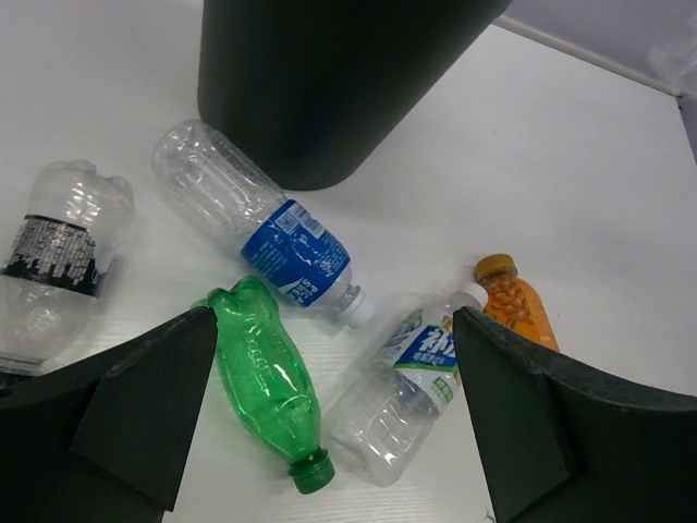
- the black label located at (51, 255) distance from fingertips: 208 mm
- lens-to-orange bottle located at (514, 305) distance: 398 mm
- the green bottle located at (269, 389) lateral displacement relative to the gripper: 51 mm left
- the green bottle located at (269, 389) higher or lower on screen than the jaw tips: lower
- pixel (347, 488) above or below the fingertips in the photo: below
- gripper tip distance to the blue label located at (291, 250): 178 mm
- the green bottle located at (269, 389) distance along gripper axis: 39 mm
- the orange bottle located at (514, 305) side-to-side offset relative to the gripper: 159 mm right
